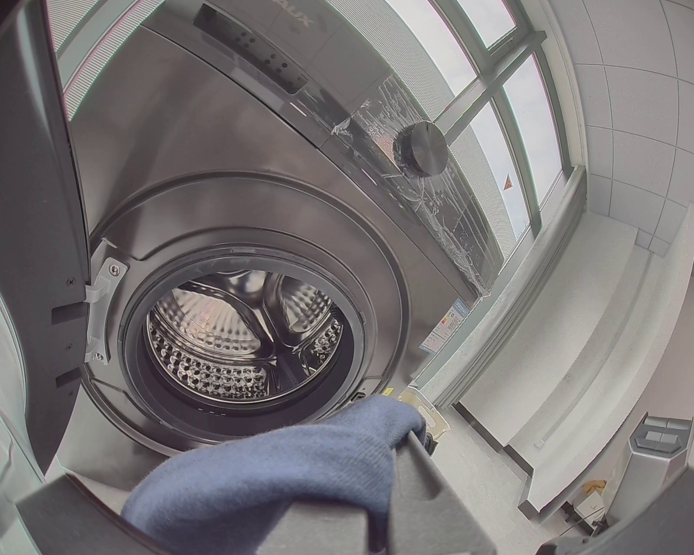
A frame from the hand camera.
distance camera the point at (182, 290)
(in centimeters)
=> 44.8 cm
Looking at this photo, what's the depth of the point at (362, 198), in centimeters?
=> 22.1 cm
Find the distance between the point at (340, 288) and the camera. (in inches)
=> 10.2 in
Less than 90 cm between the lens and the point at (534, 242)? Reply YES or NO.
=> NO
